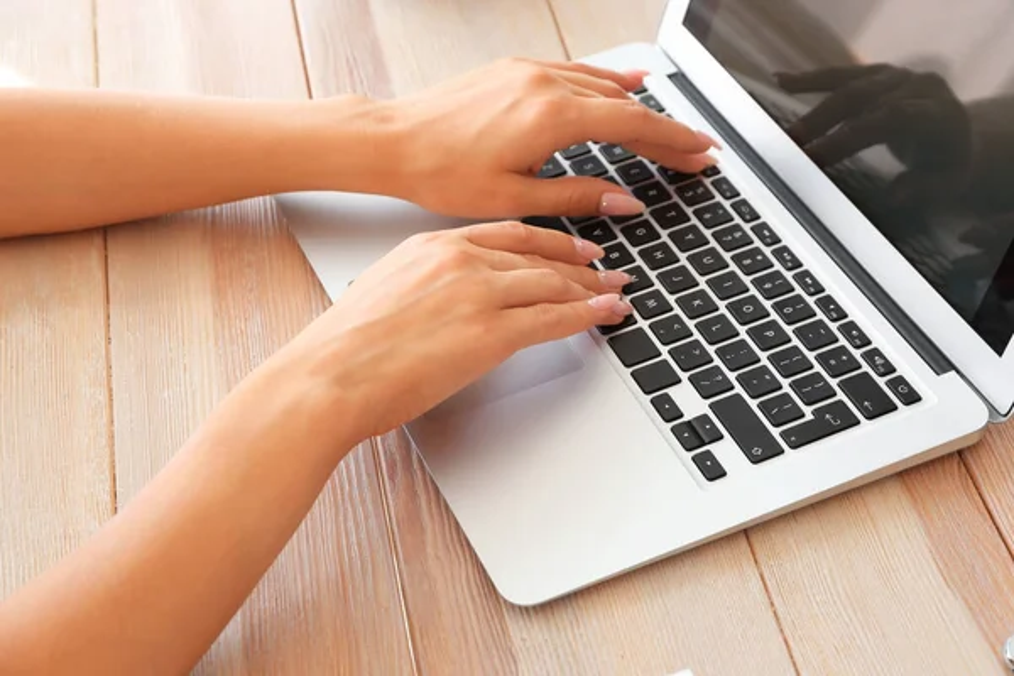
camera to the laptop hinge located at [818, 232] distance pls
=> 92.1 cm
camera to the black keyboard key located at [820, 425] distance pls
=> 84.0 cm
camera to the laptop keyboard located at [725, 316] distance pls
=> 88.2 cm
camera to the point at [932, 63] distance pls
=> 83.8 cm
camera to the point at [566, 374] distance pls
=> 87.0 cm
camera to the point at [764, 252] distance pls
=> 91.2 cm
